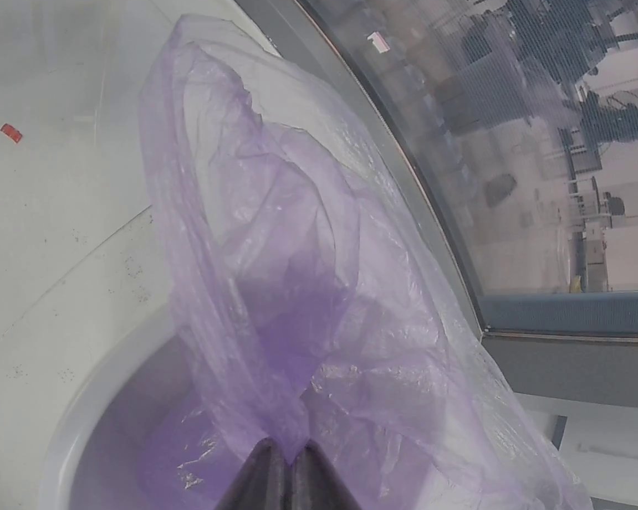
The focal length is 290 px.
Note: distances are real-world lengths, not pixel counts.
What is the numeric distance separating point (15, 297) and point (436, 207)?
686 millimetres

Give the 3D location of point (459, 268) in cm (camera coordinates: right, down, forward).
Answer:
(32.1, 2.5, 63.6)

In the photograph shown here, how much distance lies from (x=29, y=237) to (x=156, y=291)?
0.152 m

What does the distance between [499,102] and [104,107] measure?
559 mm

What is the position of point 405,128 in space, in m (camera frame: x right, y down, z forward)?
(0.165, -0.239, 0.525)

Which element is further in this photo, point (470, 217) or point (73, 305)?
point (470, 217)

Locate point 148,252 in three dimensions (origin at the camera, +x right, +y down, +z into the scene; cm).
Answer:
(-18.7, -0.7, 28.6)

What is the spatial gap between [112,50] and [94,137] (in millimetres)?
140

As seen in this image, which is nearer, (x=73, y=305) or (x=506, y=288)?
(x=73, y=305)

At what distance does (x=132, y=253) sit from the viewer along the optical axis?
0.274 meters

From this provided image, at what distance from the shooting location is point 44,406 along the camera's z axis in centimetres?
18.5

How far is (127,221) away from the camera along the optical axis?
0.904 feet

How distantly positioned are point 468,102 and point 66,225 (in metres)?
0.593

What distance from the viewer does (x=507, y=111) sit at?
0.407 m

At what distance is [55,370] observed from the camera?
0.662ft

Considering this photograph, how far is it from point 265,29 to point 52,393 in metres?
0.600

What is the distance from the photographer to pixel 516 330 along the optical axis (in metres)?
0.609

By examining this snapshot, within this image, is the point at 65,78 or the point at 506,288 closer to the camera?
the point at 65,78

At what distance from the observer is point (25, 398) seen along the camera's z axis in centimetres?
17.4

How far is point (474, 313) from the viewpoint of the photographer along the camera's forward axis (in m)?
0.663

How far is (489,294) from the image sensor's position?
2.049 feet
